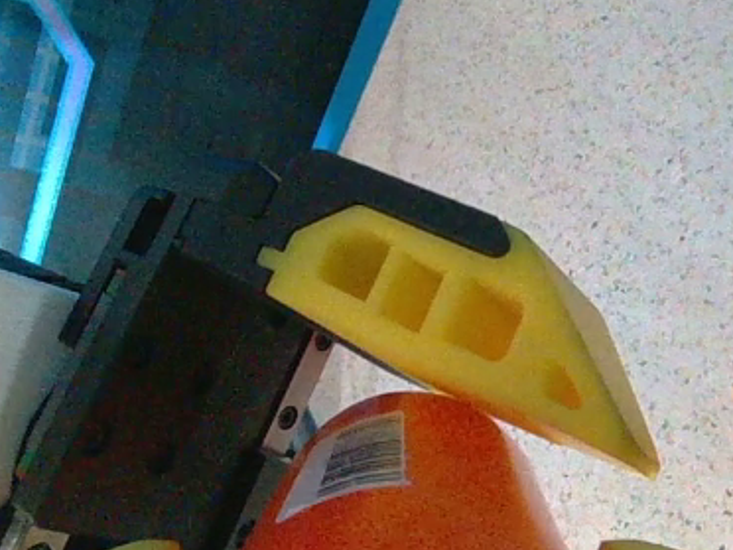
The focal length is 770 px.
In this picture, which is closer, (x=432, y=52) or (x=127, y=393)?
(x=127, y=393)

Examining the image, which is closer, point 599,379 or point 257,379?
point 599,379

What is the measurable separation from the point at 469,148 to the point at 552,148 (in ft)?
0.257

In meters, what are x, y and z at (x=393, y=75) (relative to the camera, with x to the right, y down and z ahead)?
(0.021, -0.154, 0.603)

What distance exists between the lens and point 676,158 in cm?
34.7

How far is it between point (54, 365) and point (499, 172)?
35.4 cm

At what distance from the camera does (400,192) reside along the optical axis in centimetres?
12.0

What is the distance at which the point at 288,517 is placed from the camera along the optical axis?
88mm

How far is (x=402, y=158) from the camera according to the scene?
0.562 meters

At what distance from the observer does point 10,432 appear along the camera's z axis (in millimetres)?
137

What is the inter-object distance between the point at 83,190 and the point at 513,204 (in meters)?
0.411

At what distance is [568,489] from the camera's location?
0.362 m

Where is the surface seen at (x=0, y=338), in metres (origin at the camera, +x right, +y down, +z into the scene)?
(-0.064, 0.011, 0.134)

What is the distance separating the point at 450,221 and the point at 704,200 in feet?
0.833

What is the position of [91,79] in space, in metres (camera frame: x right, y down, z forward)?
(-0.226, -0.161, 0.639)

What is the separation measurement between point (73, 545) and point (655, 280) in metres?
0.280

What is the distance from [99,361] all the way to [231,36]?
0.580 meters

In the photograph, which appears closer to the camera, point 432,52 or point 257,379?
point 257,379

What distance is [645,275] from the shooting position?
13.76 inches

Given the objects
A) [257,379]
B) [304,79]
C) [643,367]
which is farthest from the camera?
[304,79]

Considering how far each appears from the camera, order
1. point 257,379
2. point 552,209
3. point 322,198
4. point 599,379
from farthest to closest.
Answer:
point 552,209 > point 257,379 > point 322,198 > point 599,379

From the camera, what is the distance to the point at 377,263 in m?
0.122

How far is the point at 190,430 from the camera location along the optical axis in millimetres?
144
